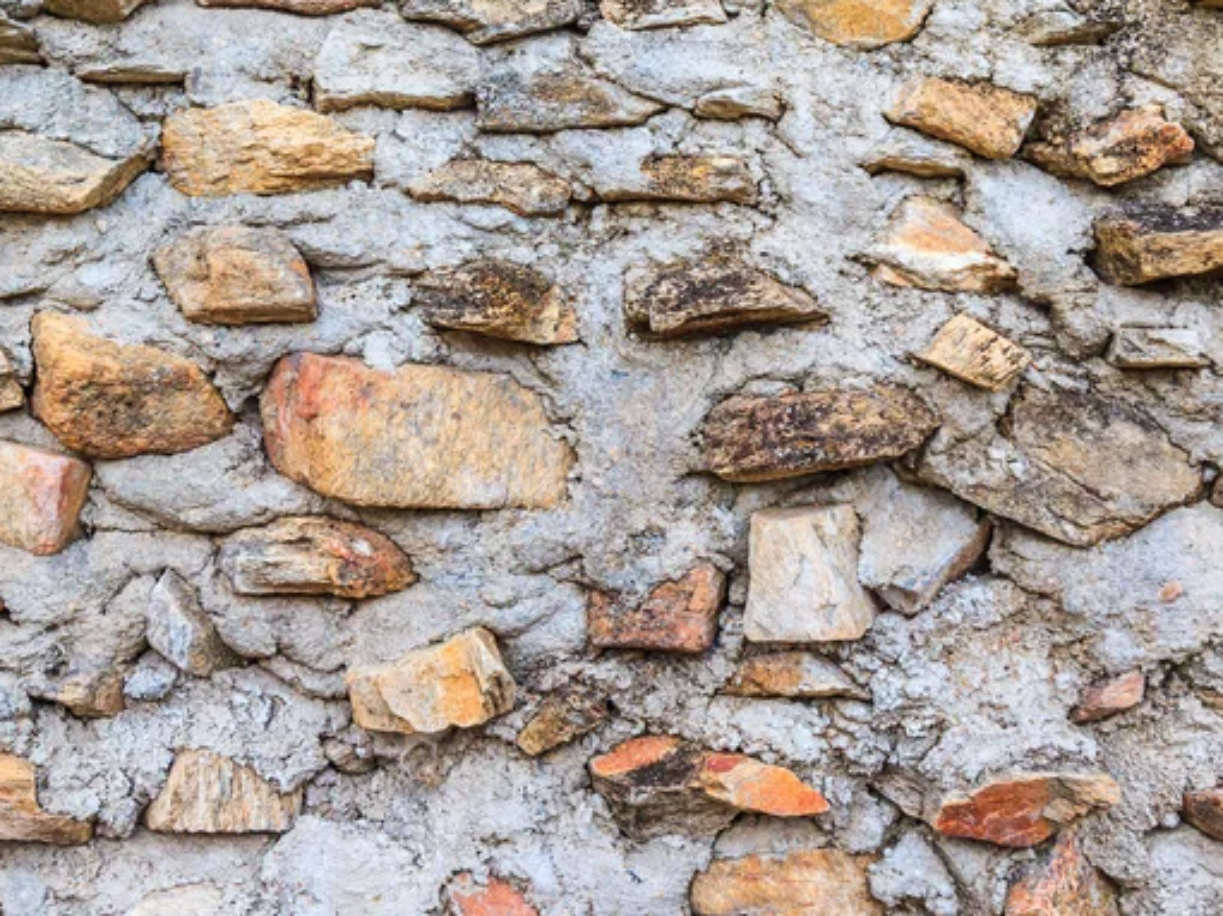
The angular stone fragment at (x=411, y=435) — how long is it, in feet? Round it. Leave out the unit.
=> 1
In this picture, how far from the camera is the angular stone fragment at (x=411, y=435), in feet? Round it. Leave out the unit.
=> 5
